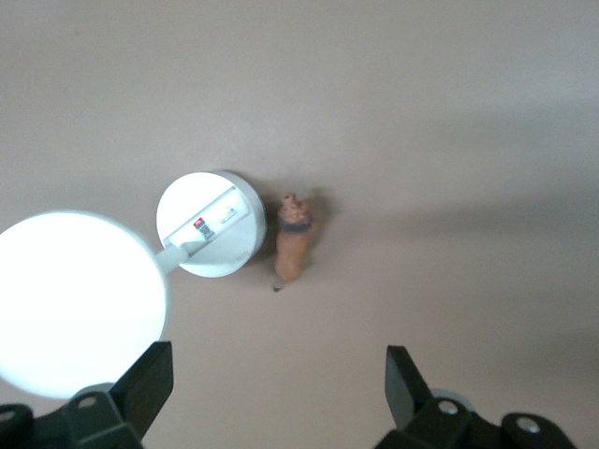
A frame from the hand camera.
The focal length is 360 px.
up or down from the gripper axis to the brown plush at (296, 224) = up
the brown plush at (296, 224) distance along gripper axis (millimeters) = 178
